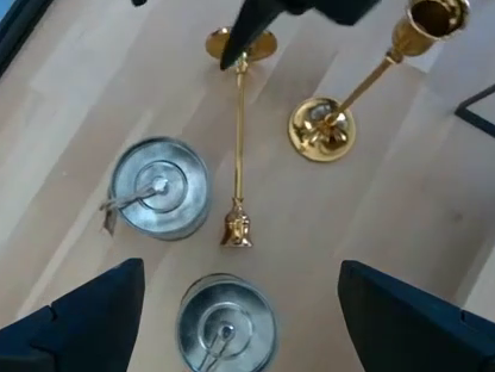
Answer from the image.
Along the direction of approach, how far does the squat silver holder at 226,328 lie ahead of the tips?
Around 13.7 centimetres to go.
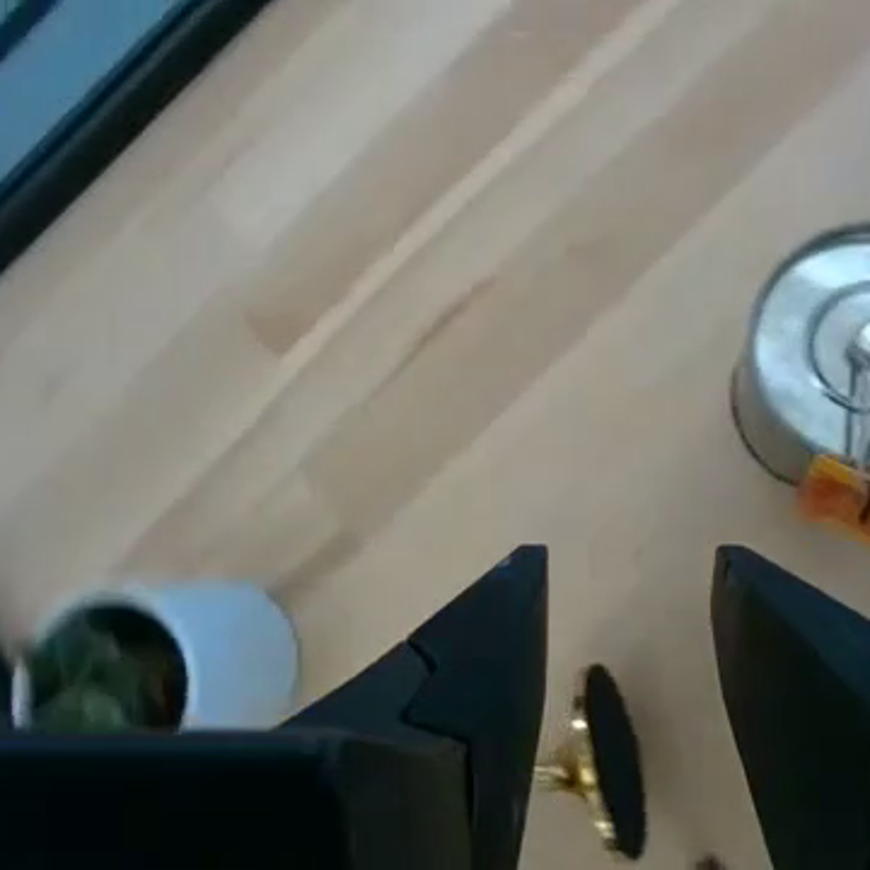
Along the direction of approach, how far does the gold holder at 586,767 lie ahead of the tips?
Around 11.1 centimetres to go.
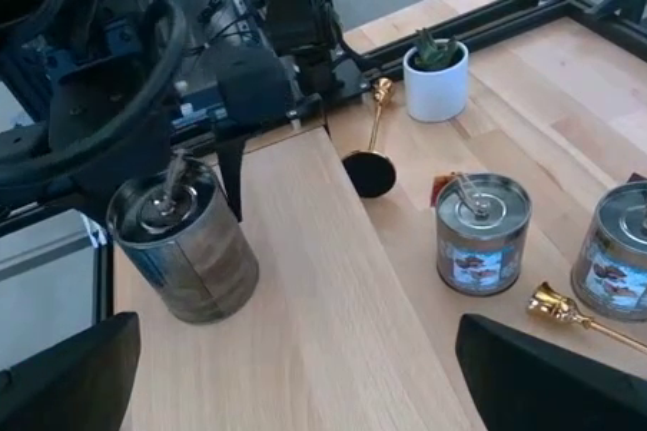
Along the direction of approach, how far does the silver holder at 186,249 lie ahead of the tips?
Around 16.5 centimetres to go.
